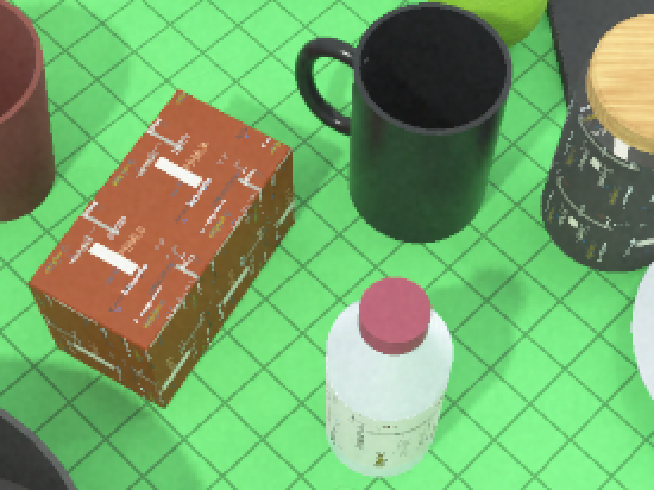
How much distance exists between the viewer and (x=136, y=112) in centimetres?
73.0

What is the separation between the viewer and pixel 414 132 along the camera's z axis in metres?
0.599

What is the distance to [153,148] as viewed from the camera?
629 millimetres

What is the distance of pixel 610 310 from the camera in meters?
0.674

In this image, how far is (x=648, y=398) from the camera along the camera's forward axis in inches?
25.60

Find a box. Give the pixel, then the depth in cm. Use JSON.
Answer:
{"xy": [167, 248], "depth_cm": 60.3}

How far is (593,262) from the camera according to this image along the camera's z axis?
67.3 centimetres
